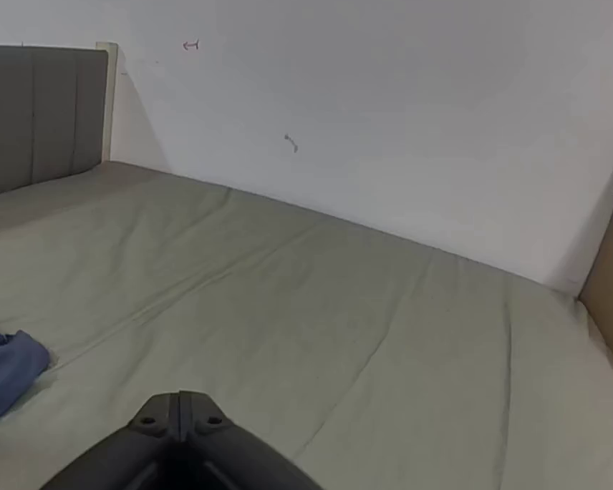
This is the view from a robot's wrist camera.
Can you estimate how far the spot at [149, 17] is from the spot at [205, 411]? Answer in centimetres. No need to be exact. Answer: Roughly 123 cm.
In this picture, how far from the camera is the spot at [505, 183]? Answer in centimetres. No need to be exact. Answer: Close to 100 cm.
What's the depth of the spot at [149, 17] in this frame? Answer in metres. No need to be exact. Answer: 1.01 m, roughly.
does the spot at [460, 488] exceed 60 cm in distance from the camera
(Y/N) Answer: N
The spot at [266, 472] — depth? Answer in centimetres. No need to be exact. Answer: The spot at [266, 472] sits about 7 cm away.
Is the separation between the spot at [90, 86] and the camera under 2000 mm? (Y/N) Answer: Y
